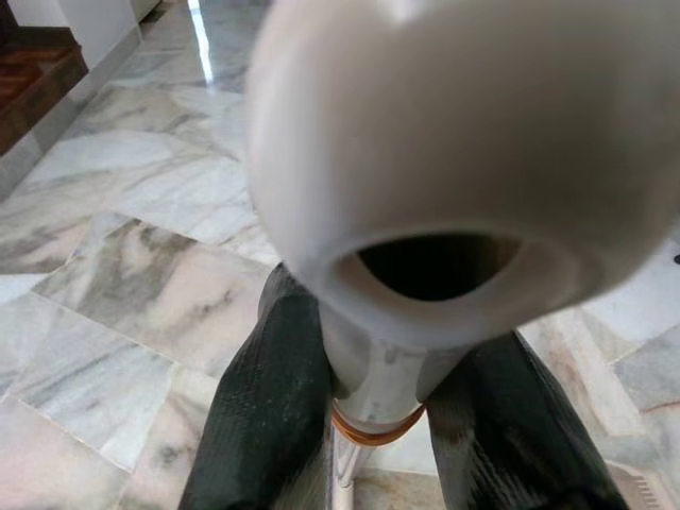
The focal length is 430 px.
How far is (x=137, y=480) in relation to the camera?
77.0 cm

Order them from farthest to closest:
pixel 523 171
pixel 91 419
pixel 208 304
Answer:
pixel 208 304
pixel 91 419
pixel 523 171

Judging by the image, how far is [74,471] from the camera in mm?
783

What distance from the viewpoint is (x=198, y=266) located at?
1.098m

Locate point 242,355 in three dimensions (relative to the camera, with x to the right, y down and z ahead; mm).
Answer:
(-16, 16, 70)

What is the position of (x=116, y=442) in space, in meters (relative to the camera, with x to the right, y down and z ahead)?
(-0.428, 0.356, 0.814)

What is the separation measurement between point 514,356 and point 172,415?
90.9cm

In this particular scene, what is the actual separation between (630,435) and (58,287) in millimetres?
1284

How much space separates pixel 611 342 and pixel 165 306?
100.2 cm

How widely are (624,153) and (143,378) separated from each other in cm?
99.6

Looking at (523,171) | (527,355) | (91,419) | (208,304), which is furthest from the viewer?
(208,304)

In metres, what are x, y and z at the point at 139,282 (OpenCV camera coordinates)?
(-0.502, 0.070, 1.066)

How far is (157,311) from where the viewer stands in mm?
1005

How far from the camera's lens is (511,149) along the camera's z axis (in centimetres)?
4.8

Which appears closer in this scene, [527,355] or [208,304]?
[527,355]

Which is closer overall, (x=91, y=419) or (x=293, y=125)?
(x=293, y=125)

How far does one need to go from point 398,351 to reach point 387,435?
1.61 inches

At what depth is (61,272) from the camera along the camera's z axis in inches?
43.12

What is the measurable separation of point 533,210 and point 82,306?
1.169 m

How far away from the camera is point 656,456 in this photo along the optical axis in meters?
0.780

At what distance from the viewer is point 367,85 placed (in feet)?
0.161

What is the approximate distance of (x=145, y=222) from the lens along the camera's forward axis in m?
1.219
